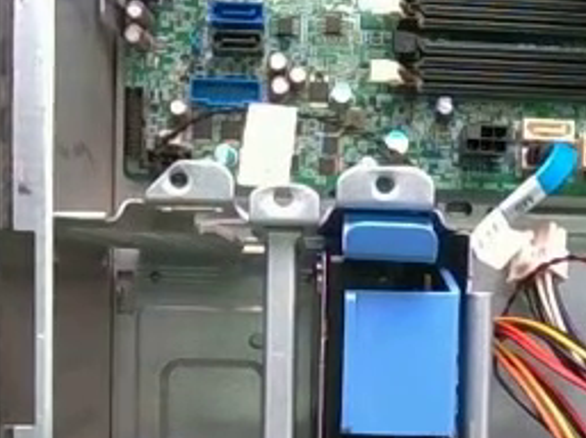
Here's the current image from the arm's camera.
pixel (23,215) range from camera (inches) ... 6.0
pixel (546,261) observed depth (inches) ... 11.6
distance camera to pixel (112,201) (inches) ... 12.0
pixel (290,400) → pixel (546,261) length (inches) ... 6.2
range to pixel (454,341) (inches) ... 6.3
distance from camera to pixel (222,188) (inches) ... 6.3
